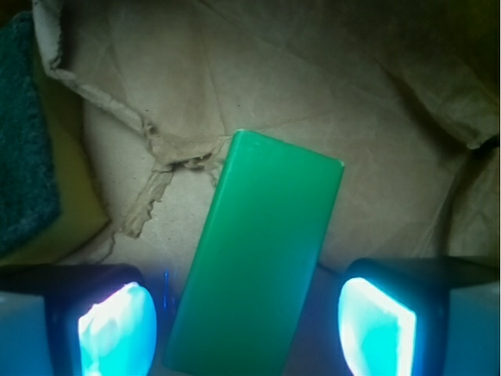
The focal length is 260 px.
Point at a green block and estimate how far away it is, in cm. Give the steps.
Pixel: (247, 283)
Endpoints: (198, 246), (310, 281)
Span in pixels = sqrt((310 - 198)**2 + (281 - 246)**2) = 117 px
True span ~ 2.7 cm
Depth = focal length * true span / span in pixels = 260 * 2.7 / 117 = 6.0 cm
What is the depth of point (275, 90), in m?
0.085
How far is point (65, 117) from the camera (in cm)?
6.8
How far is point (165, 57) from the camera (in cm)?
8.1
